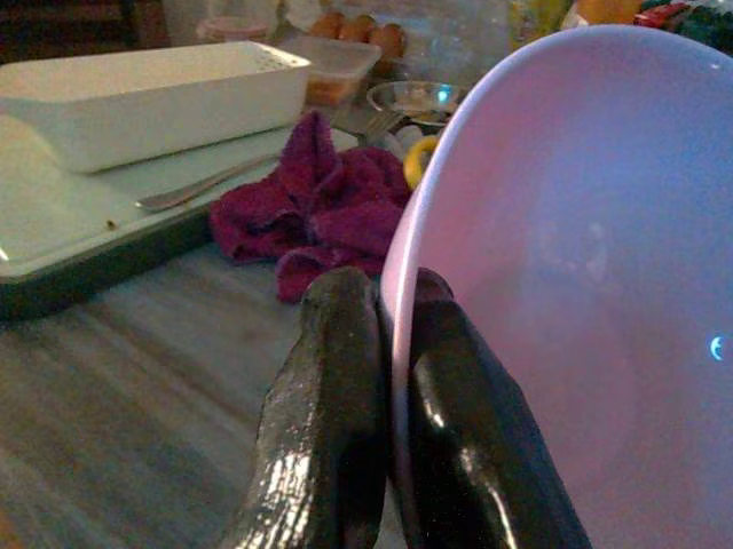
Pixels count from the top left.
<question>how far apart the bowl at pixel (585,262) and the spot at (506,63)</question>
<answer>Around 8.2 cm.</answer>
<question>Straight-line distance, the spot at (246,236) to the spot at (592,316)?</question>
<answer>Around 19.7 cm.</answer>
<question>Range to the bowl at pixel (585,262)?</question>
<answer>Around 14.3 cm.</answer>
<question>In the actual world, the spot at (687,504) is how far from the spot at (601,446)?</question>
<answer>Around 2.6 cm.</answer>
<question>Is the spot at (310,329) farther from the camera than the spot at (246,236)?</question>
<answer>No.</answer>
